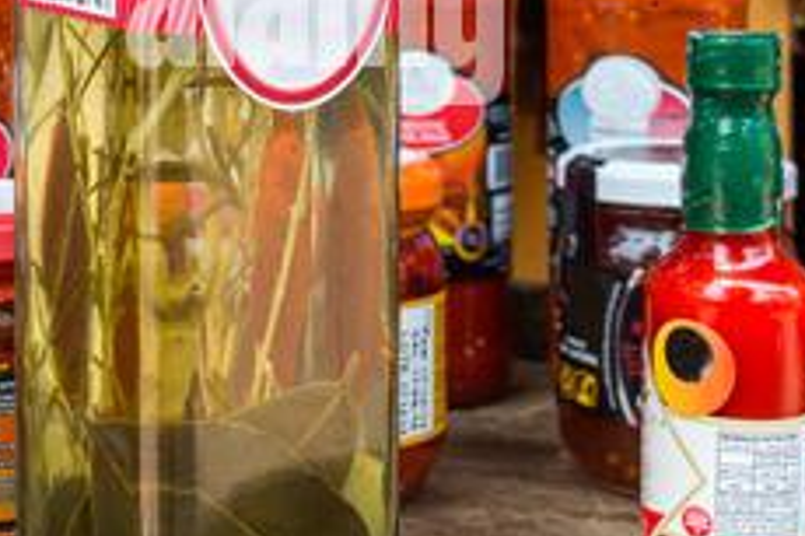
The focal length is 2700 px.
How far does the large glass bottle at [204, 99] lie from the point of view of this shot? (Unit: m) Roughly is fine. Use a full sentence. The estimated depth of the large glass bottle at [204, 99] from the camera is 0.57 m.
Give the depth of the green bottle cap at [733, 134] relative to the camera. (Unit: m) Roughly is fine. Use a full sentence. The estimated depth of the green bottle cap at [733, 134] from the camera is 0.63 m.
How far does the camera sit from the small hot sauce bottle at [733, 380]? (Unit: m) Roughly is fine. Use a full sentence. The small hot sauce bottle at [733, 380] has a depth from the camera of 0.62 m.
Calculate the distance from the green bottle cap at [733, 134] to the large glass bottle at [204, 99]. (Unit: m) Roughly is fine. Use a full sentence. The estimated distance from the large glass bottle at [204, 99] to the green bottle cap at [733, 134] is 0.13 m.
